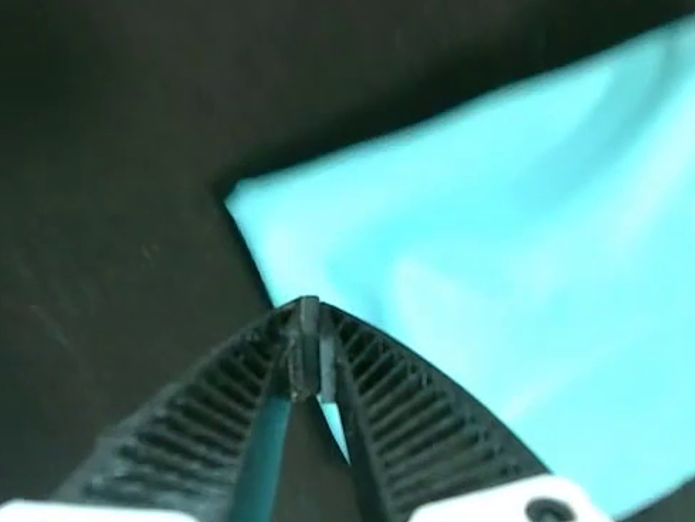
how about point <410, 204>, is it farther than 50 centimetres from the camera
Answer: No
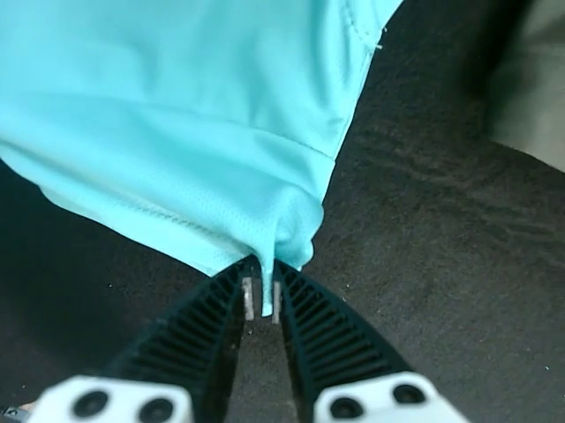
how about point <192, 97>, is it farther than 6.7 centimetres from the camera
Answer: Yes
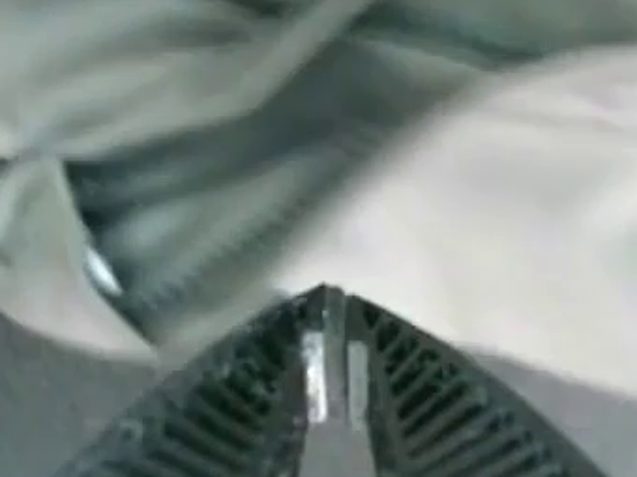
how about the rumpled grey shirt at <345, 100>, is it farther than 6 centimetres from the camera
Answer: Yes
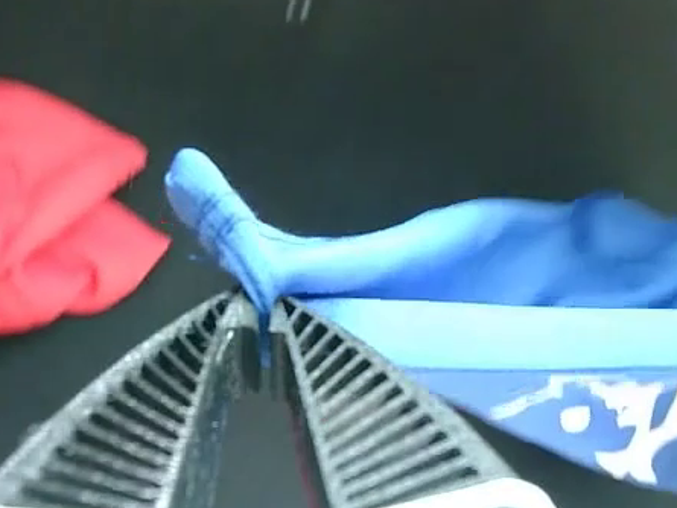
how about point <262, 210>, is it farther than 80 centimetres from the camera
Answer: No
